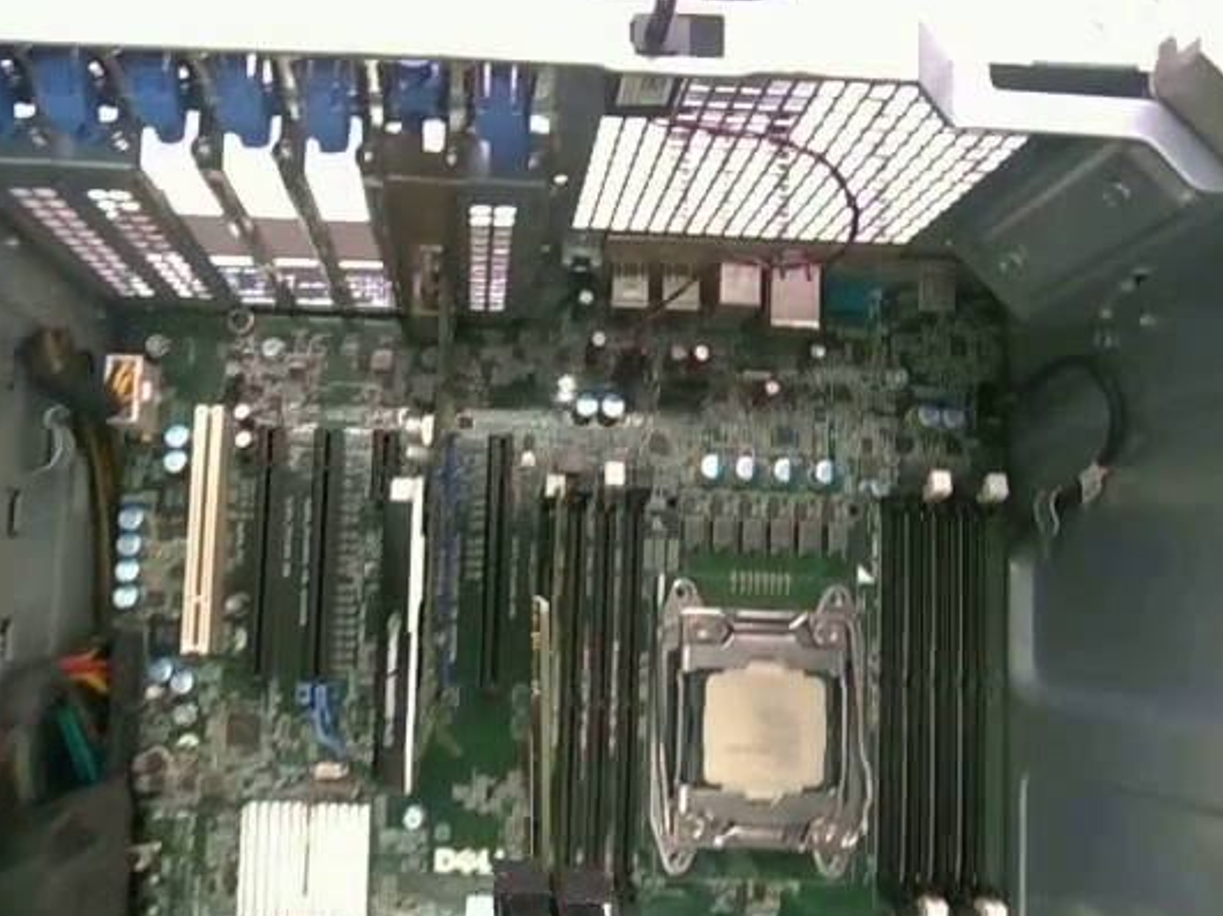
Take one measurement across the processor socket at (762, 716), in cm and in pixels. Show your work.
Physical size ≈ 8.3 cm
Opposite edges: (759, 848), (765, 612)
Apparent size = √((765 - 759)² + (848 - 612)²) = 236 px
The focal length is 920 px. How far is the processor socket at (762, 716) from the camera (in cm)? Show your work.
Distance = focal length · physical size / apparent size = 920 · 8.3 / 236 = 32.4 cm
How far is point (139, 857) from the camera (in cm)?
31.3
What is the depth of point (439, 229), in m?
0.254
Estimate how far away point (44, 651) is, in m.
0.288
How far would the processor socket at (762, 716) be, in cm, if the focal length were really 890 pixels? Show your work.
Distance = focal length · physical size / apparent size = 890 · 8.3 / 236 = 31.3 cm
